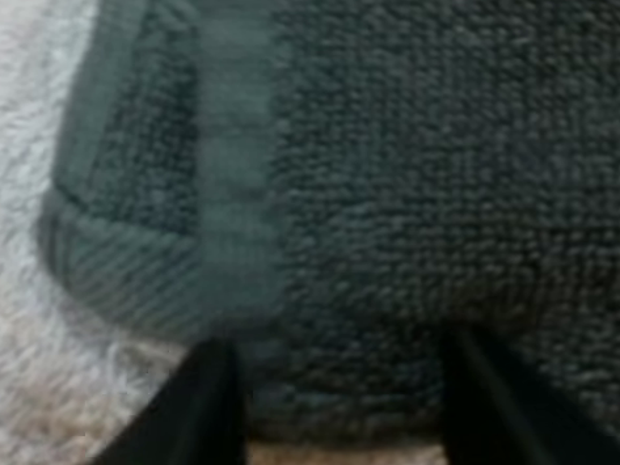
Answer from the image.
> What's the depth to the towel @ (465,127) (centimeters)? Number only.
11.7
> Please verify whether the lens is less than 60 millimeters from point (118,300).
No.
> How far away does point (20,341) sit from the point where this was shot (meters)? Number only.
0.133
